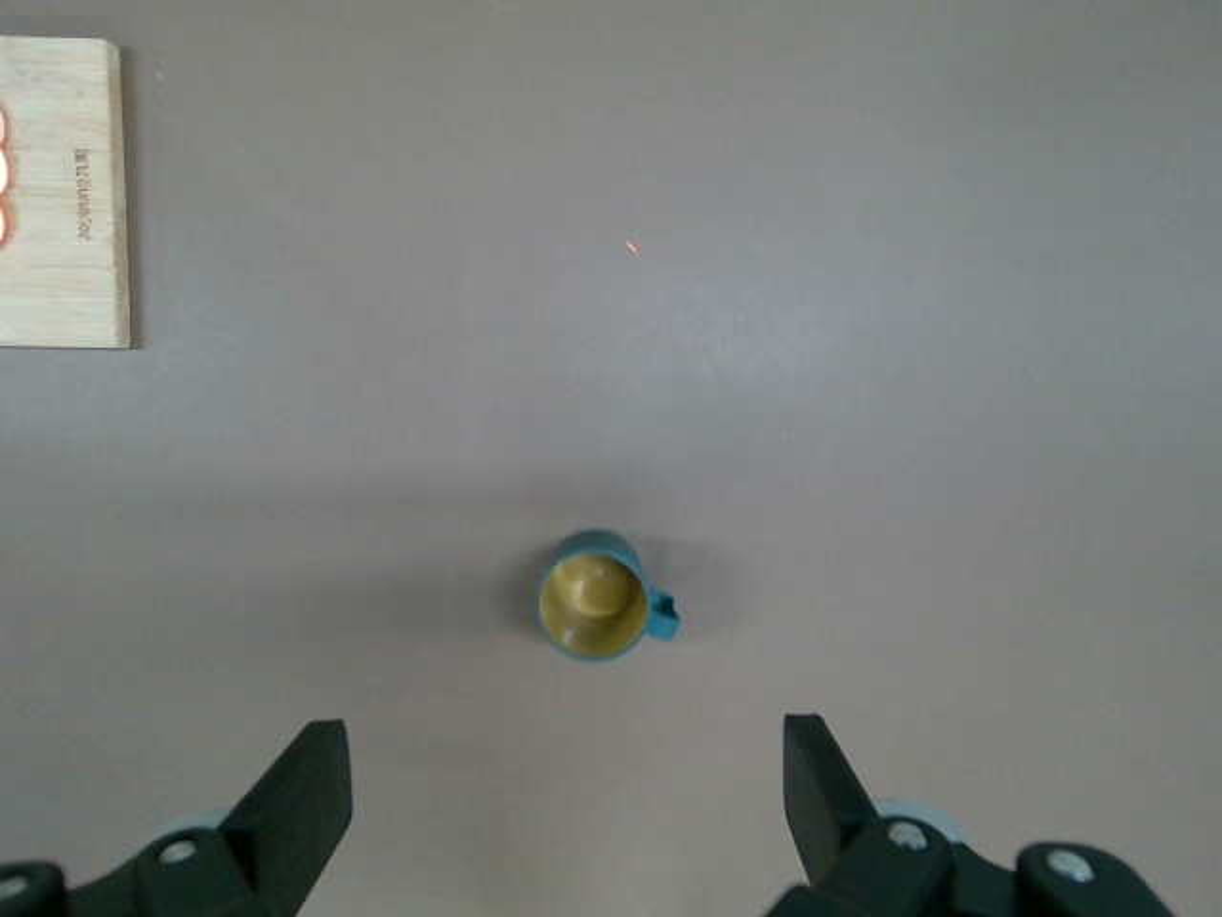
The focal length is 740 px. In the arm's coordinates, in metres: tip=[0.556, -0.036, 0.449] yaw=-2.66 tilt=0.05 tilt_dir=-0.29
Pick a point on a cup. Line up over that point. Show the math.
Cup: at (600, 602)
Going straight down, the gripper lands at: (618, 491)
Offset right in the picture ≈ -0.016 m
Offset up in the picture ≈ -0.091 m
Picture right, in the arm's axes = (cos(yaw), sin(yaw)) = (cos(-2.66), sin(-2.66)) = (-0.886, -0.463)
Picture up, in the arm's axes = (-sin(yaw), cos(yaw)) = (0.463, -0.886)
Move = offset right × picture right + offset up × picture up = -0.016 × (-0.886, -0.463) + (-0.091) × (0.463, -0.886) = (-0.028, 0.088) m
Goal = tip + move = (0.556, -0.036) + (-0.028, 0.088) = (0.528, 0.052) m
Distance to move = √((-0.028)² + 0.088²) = 0.092 m
Lined up before the move (within 0.02 m)? 0.092 ≥ 0.02, so no
